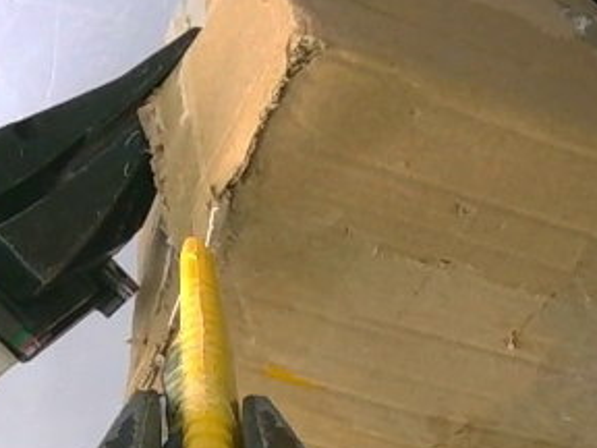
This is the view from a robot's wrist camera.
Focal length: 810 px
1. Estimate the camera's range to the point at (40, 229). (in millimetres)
238 millimeters.
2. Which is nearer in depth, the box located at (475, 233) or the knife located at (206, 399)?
The knife.
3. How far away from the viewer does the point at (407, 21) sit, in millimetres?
240 millimeters.
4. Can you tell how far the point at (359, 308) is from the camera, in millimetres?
241 millimeters.
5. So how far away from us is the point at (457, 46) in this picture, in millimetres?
238 millimeters.
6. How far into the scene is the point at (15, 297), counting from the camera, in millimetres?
231 millimeters.
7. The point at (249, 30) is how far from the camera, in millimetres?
234 millimeters.
